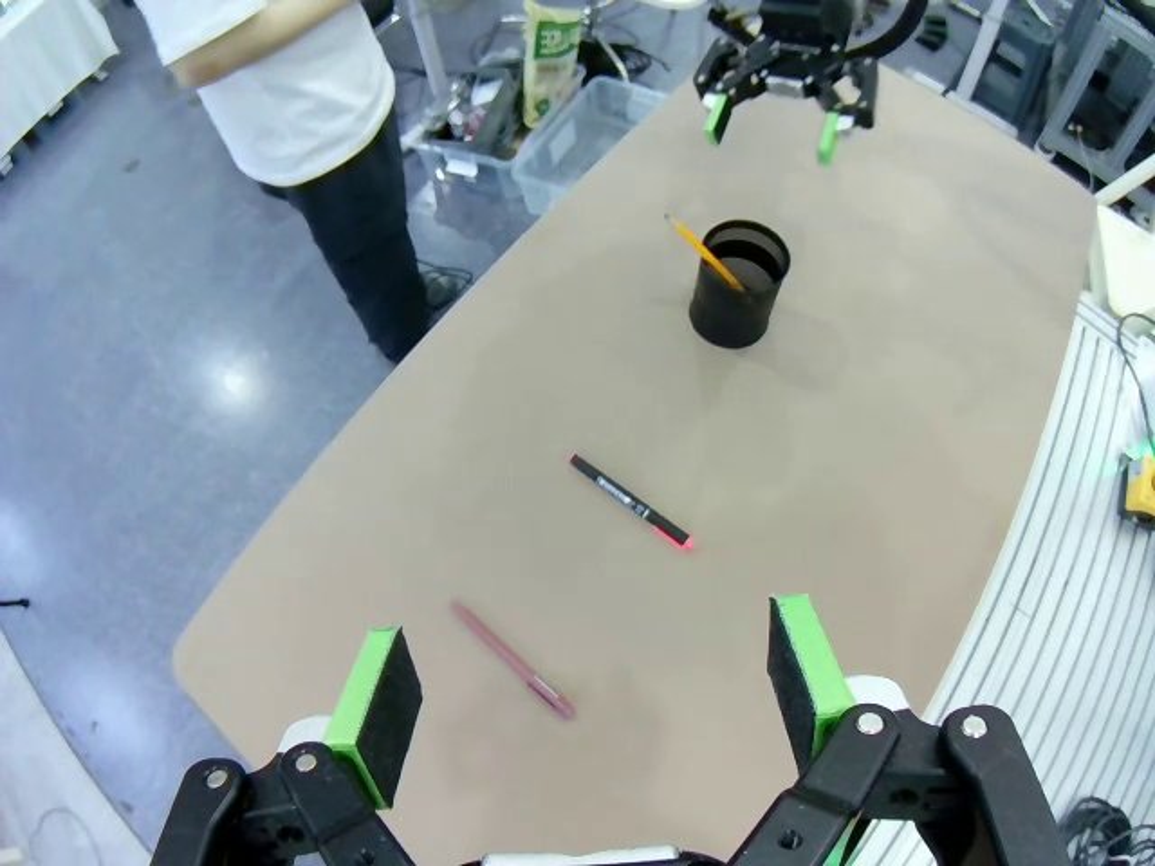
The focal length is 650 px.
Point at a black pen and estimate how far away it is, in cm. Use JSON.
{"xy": [663, 527], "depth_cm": 56.5}
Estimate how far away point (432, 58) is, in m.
1.79
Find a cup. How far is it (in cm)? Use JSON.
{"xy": [728, 316], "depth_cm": 59.5}
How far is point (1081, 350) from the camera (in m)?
0.78
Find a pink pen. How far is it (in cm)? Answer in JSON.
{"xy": [531, 677], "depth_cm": 52.2}
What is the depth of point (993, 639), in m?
0.64
